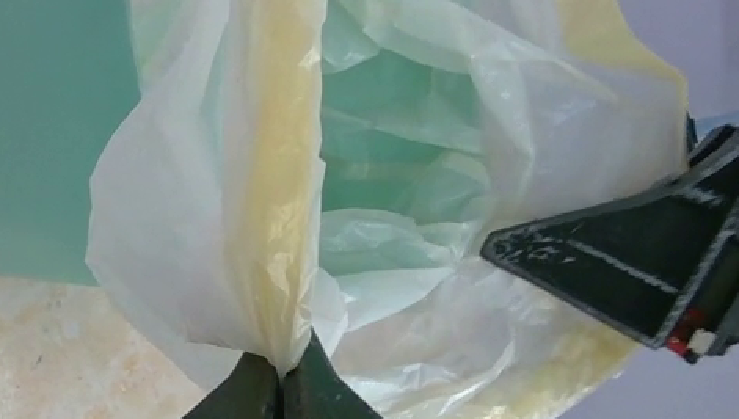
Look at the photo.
The depth of the point at (x=586, y=113) exceeds that of the point at (x=378, y=316) by 39 millimetres.
Between the point at (x=512, y=140) and the point at (x=19, y=360), the lens is nearest to the point at (x=512, y=140).
Relative to the camera, the point at (x=675, y=206) sits at a depth of 279 millimetres.
From the point at (x=675, y=206) to the point at (x=19, y=360) it is 376 millimetres.
In camera coordinates, the point at (x=374, y=204) has a depth of 271 millimetres.
The straight-line distance between the point at (x=378, y=316) and the point at (x=512, y=140) is 89 millimetres.
